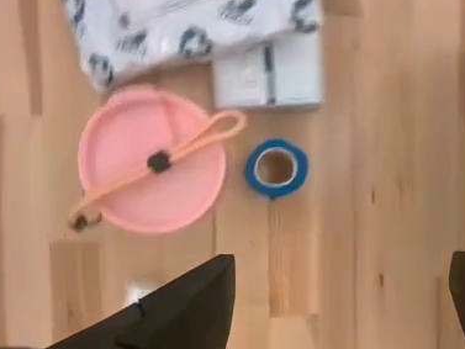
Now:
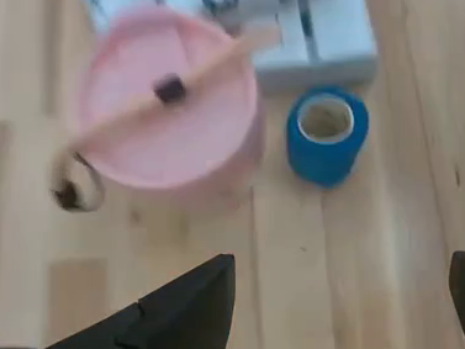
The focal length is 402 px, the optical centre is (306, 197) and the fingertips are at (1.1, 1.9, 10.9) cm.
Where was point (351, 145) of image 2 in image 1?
[292, 187]
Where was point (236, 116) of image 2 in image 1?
[210, 177]
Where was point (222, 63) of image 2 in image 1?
[200, 144]
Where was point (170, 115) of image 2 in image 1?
[159, 177]
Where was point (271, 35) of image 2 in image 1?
[239, 124]
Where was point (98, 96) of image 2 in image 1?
[101, 159]
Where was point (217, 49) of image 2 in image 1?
[197, 128]
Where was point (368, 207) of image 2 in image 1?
[303, 215]
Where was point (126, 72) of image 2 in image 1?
[122, 139]
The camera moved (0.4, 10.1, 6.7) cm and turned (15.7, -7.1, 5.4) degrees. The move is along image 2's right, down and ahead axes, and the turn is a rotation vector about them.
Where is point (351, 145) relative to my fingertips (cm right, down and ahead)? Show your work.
Match in image 1: (292, 187)
Lens distortion: small
With the camera's turn undone = (292, 187) rotated by (-15.7, 7.1, -5.4) degrees = (347, 298)
Shift in y = 298 - 145 = 153 px
Pixels from centre = 298 - 197 = 101 px
Depth = (focal length * move down - pixels from centre * move ahead) / shift = (402 * 10.1 - 101 * 6.7) / 153 = (4060.2 - 676.7) / 153 = 3383.5 / 153 = 22.1 cm
Right of the camera = (x - centre x) * depth / focal length = (351 - 306) * 22.1 / 402 = 2.5 cm
Down from the camera = (y - centre y) * depth / focal length = (145 - 197) * 22.1 / 402 = -2.9 cm
From the fingertips = (right, down, depth) - fingertips = (2.5, -2.9, 22.1) - (1.1, 1.9, 10.9) = (1.4, -4.8, 11.2) cm
Is that point where the fingertips would close? no
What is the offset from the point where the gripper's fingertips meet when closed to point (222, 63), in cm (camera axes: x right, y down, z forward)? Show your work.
Match in image 1: (200, 144)
Lens distortion: small
With the camera's turn undone = (200, 144) rotated by (-15.7, 7.1, -5.4) degrees = (252, 263)
Shift in y = 263 - 63 = 200 px
Pixels from centre = 263 - 197 = 66 px
Depth = (focal length * move down - pixels from centre * move ahead) / shift = (402 * 10.1 - 66 * 6.7) / 200 = (4060.2 - 442.2) / 200 = 3618 / 200 = 18.1 cm
Right of the camera = (x - centre x) * depth / focal length = (222 - 306) * 18.1 / 402 = -3.8 cm
Down from the camera = (y - centre y) * depth / focal length = (63 - 197) * 18.1 / 402 = -6.0 cm
From the fingertips = (right, down, depth) - fingertips = (-3.8, -6.0, 18.1) - (1.1, 1.9, 10.9) = (-4.9, -7.9, 7.2) cm
Is that point where the fingertips would close? no
